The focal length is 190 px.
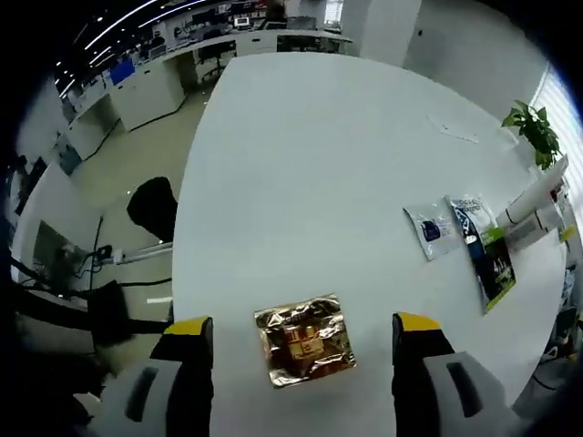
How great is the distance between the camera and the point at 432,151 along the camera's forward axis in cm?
23.3

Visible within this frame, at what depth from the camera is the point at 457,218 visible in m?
0.174

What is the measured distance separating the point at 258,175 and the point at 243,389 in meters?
0.195

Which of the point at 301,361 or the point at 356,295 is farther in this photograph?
the point at 356,295

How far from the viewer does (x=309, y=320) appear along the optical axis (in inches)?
5.13

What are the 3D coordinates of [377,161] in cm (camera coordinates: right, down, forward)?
(9.3, -8.3, 20.7)

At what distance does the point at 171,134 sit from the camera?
1.372m

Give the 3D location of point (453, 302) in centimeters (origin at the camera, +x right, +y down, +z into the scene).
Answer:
(15.0, 7.1, 13.4)

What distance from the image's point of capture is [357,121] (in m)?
0.247

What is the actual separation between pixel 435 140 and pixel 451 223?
185mm

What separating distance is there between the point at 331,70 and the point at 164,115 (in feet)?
7.231

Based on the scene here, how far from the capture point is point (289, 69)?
0.361 meters

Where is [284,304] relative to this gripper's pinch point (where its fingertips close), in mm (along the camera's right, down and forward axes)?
(-9, 4, 11)

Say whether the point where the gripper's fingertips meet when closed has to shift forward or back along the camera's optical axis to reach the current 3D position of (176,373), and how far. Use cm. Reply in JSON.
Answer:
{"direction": "back", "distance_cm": 7.6}

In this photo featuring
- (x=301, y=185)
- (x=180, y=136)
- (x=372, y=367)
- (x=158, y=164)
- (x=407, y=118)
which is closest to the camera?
(x=372, y=367)

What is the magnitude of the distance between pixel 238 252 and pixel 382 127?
268 millimetres

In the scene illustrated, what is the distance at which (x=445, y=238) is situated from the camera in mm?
164

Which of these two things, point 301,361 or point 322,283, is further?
point 322,283

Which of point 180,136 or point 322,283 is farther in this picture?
point 180,136

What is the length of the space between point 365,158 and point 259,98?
0.215 meters

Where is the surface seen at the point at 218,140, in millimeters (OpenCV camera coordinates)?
(-107, -117, 215)

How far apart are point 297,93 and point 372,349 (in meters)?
0.381

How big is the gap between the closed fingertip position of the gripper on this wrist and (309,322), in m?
0.020

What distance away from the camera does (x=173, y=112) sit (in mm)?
1554

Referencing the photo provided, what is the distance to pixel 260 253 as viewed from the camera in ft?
0.500

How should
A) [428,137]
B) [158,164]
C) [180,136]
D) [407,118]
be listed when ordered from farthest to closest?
[180,136] → [158,164] → [407,118] → [428,137]

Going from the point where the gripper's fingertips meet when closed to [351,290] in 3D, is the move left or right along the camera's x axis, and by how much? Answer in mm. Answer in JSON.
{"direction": "right", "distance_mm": 42}
